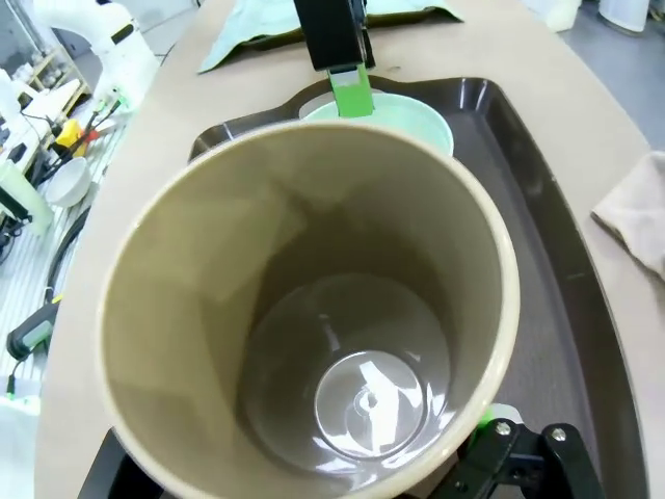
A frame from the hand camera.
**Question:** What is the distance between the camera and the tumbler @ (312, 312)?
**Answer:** approximately 0.153 meters

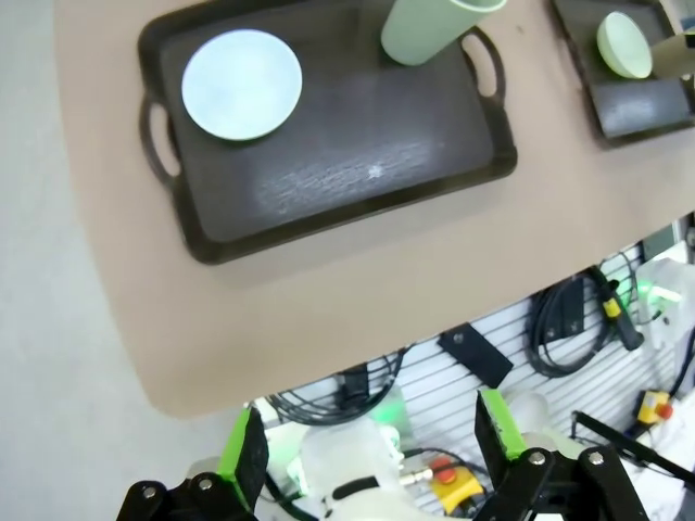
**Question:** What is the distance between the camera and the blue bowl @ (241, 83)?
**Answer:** approximately 0.366 meters

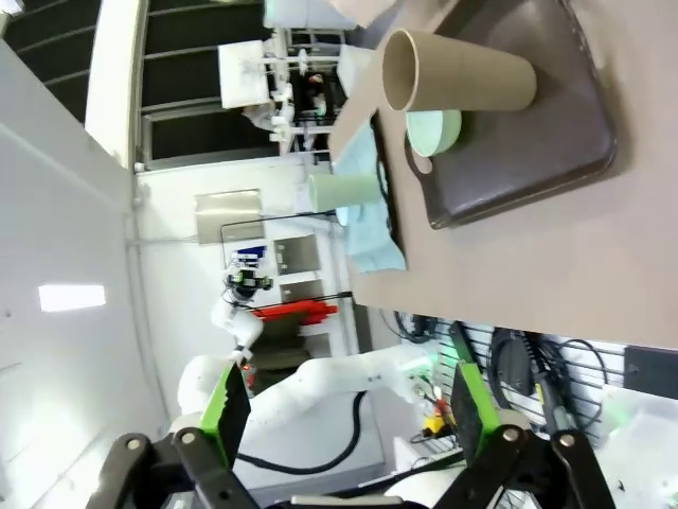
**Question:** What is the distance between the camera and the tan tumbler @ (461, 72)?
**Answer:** approximately 0.321 meters

